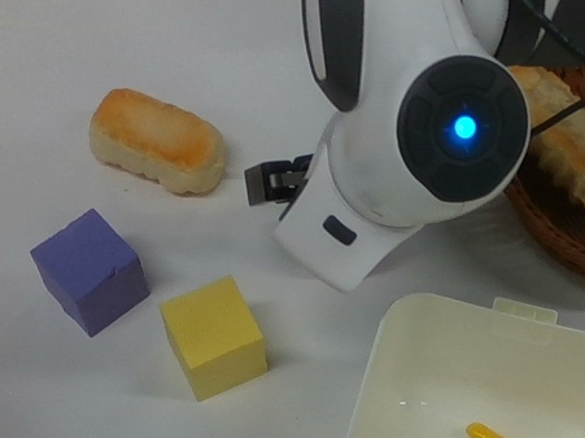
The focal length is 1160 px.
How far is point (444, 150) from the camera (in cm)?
56.9
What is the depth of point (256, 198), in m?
0.83
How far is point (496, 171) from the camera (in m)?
0.58
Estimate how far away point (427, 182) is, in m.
0.58
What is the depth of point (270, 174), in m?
0.80
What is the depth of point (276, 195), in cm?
79.7
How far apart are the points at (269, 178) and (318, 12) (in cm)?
19.2
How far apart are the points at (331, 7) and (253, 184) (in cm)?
25.3
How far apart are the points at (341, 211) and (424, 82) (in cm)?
15.4
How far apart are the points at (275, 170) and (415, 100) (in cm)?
24.9
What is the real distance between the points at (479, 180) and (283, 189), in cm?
25.0
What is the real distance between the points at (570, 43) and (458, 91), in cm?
10.4
